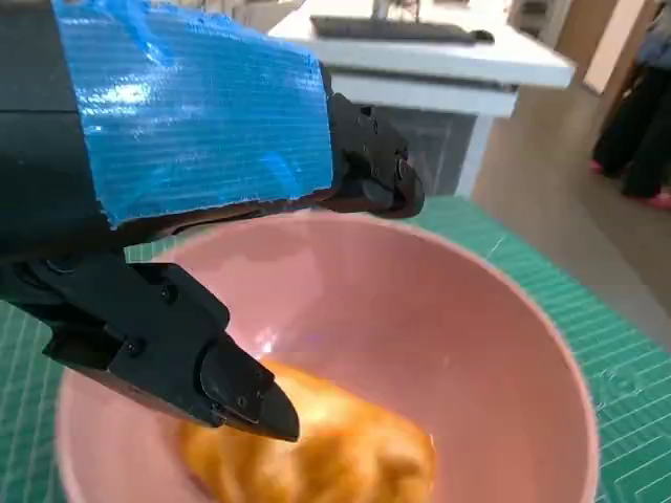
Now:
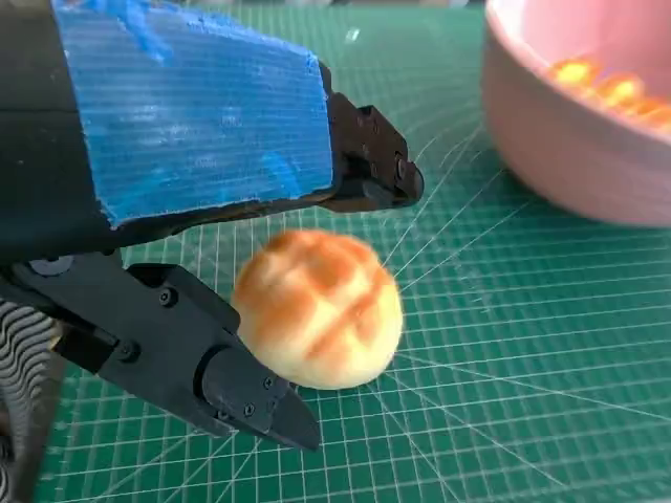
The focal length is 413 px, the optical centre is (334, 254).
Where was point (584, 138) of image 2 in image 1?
out of view
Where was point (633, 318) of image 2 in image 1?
out of view
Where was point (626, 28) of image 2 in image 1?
[342, 277]
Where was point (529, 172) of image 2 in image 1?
out of view
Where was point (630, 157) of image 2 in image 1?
out of view
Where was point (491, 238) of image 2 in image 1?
out of view
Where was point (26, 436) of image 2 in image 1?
out of view
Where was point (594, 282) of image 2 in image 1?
out of view
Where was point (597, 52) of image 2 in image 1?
[322, 303]
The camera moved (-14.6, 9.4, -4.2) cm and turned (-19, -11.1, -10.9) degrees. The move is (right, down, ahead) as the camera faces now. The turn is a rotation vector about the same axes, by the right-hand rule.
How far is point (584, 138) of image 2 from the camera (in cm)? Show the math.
Match in image 1: out of view, so can't triangulate
Depth by eye ≈ 18.5 cm
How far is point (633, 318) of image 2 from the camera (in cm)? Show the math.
Match in image 1: out of view, so can't triangulate
Depth by eye ≈ 21.9 cm
